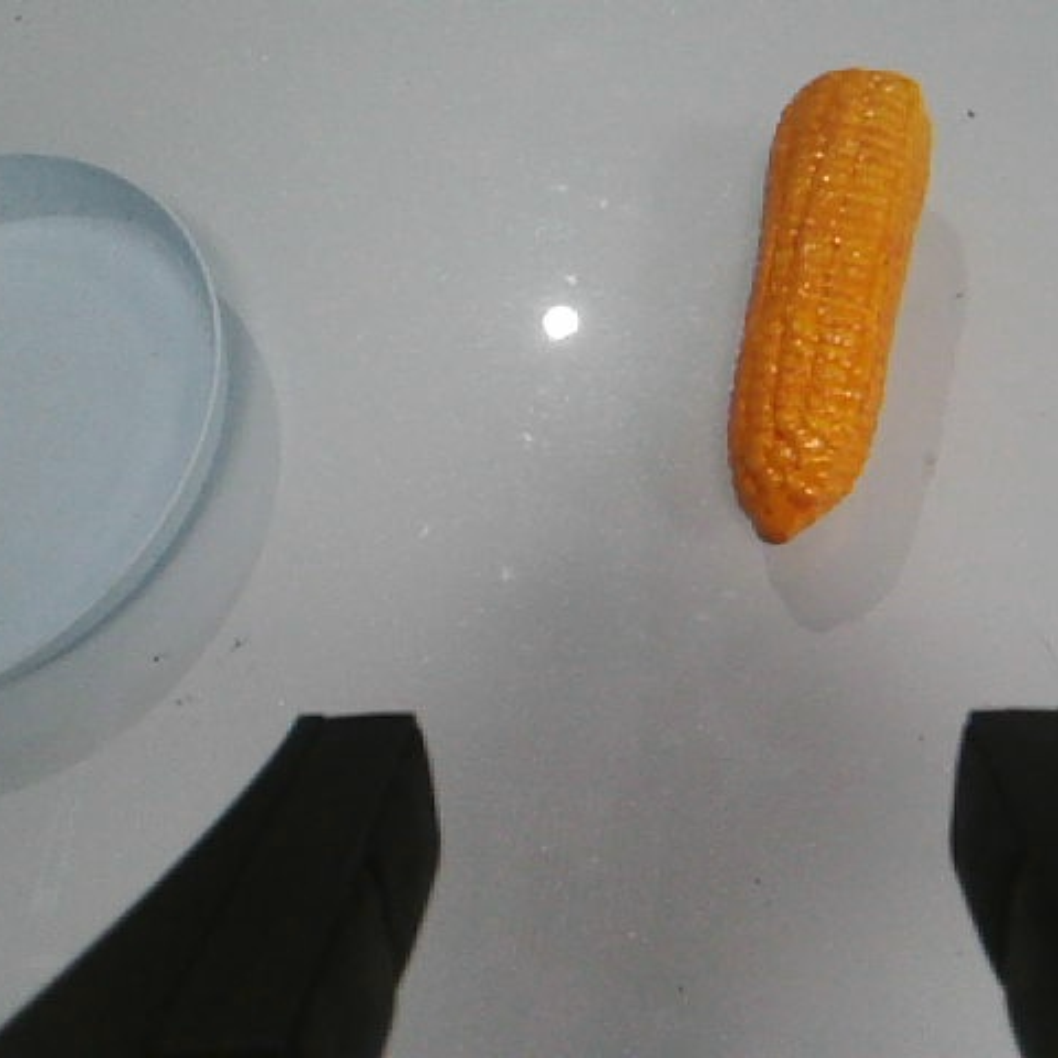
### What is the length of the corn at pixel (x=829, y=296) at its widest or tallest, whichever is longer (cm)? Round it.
13

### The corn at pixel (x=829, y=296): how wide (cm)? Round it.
4

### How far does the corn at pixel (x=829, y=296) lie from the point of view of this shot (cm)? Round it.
28

